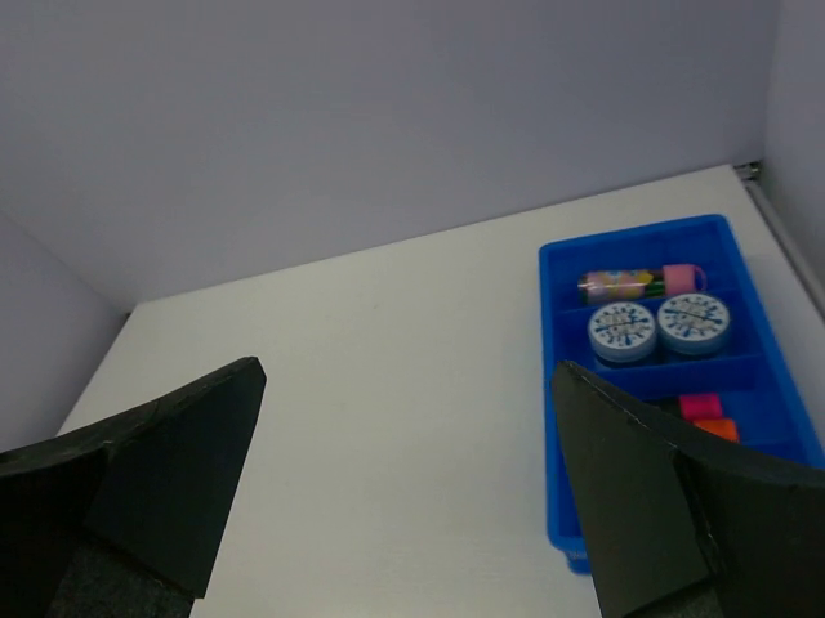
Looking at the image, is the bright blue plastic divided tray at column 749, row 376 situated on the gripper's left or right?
right

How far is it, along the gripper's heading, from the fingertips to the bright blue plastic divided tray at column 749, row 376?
about 169 millimeters

